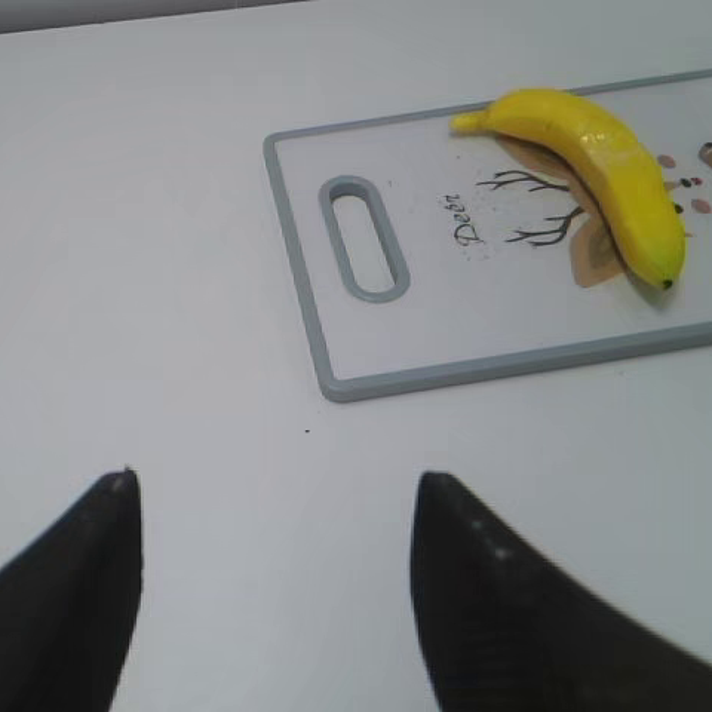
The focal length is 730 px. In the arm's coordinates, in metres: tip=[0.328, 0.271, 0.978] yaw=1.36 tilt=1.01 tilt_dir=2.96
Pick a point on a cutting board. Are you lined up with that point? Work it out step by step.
Cutting board: at (506, 281)
Going straight down, the gripper lands: below the image
Gap right in the image ~ 0.132 m
Gap up in the image ~ 0.239 m
Image right, in the arm's axes = (cos(yaw), sin(yaw)) = (cos(1.36), sin(1.36)) = (0.209, 0.978)
Image up, in the arm's axes = (-sin(yaw), cos(yaw)) = (-0.978, 0.209)
Move = gap right * image right + gap up * image up = 0.132 * (0.209, 0.978) + 0.239 * (-0.978, 0.209) = (-0.206, 0.179) m
New position = tip + move = (0.328, 0.271) + (-0.206, 0.179) = (0.122, 0.450) m
Distance to move = sqrt((-0.206)**2 + 0.179**2) = 0.273 m
Lined up (within 0.02 m)? 0.273 >= 0.02, so no
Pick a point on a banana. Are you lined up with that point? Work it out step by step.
Banana: at (562, 122)
Going straight down, the gripper lands: below the image
Gap right in the image ~ 0.180 m
Gap up in the image ~ 0.347 m
Image right, in the arm's axes = (cos(yaw), sin(yaw)) = (cos(1.36), sin(1.36)) = (0.209, 0.978)
Image up, in the arm's axes = (-sin(yaw), cos(yaw)) = (-0.978, 0.209)
Move = gap right * image right + gap up * image up = 0.180 * (0.209, 0.978) + 0.347 * (-0.978, 0.209) = (-0.302, 0.249) m
New position = tip + move = (0.328, 0.271) + (-0.302, 0.249) = (0.026, 0.520) m
Distance to move = sqrt((-0.302)**2 + 0.249**2) = 0.391 m
Lined up (within 0.02 m)? 0.391 >= 0.02, so no
